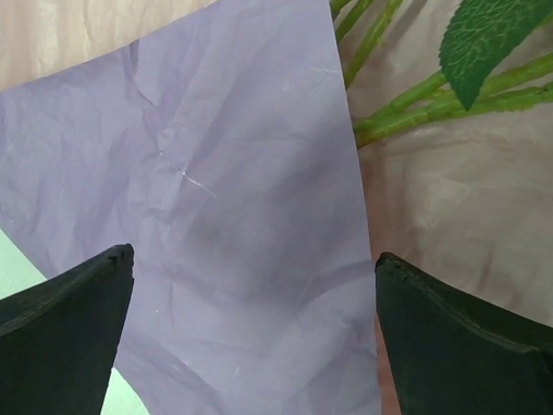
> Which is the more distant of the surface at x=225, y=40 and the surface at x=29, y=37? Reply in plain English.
The surface at x=29, y=37, it's more distant.
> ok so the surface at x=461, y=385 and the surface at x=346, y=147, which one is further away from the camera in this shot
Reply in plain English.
The surface at x=346, y=147.
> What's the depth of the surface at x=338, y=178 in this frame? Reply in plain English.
It's 14.4 cm away.
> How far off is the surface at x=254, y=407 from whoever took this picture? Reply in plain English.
Maybe 18.1 cm.
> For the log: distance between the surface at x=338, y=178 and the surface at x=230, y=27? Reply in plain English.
6.7 cm or so.
